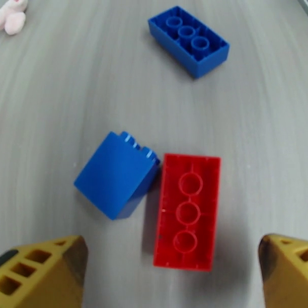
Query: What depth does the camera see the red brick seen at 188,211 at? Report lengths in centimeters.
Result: approx. 11.1 cm
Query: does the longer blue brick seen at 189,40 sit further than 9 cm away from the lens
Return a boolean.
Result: true
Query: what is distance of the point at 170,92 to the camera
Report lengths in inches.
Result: approx. 5.9 in
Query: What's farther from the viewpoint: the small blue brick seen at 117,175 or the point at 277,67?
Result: the point at 277,67
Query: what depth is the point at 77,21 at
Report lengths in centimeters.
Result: approx. 19.1 cm
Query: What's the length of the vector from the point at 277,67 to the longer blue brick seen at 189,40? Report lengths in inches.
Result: approx. 3.0 in
